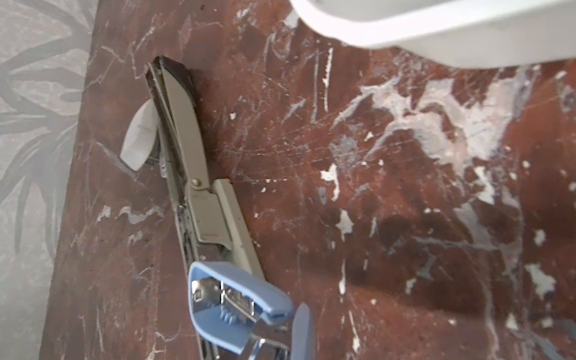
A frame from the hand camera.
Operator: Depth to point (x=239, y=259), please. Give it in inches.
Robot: The depth is 9.5 inches.
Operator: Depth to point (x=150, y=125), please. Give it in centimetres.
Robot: I'd say 33.8 centimetres.
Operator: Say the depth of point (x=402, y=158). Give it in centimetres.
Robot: Roughly 17.3 centimetres from the viewpoint.
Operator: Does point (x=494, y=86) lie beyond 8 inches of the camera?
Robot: No
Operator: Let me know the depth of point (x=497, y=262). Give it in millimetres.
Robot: Around 139 millimetres.
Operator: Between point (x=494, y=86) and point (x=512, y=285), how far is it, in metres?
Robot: Roughly 0.063 metres.
